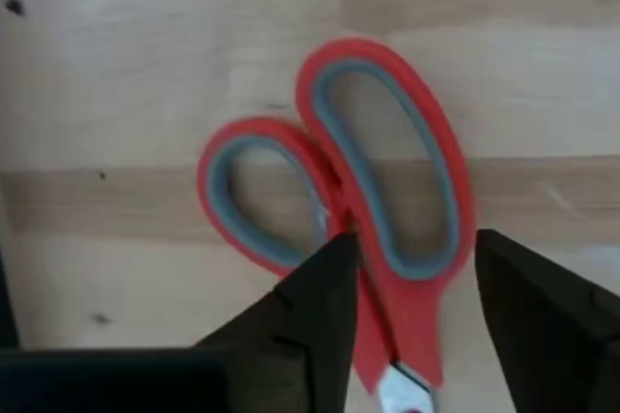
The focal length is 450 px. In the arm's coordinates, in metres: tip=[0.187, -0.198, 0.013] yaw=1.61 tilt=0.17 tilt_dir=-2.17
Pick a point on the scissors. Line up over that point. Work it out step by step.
Scissors: pixel (355, 212)
Going straight down, the gripper lands at: (417, 212)
Error right in the image ≈ -0.017 m
Error up in the image ≈ 0.002 m
Image right, in the arm's axes = (cos(yaw), sin(yaw)) = (cos(1.61), sin(1.61)) = (-0.039, 0.999)
Image up, in the arm's axes = (-sin(yaw), cos(yaw)) = (-0.999, -0.039)
Move = error right × image right + error up × image up = -0.017 × (-0.039, 0.999) + 0.002 × (-0.999, -0.039) = (-0.001, -0.017) m
Goal = tip + move = (0.187, -0.198) + (-0.001, -0.017) = (0.186, -0.215) m
Length of the move = √((-0.001)² + (-0.017)²) = 0.017 m
Lined up before the move (within 0.02 m)? 0.017 < 0.02, so yes
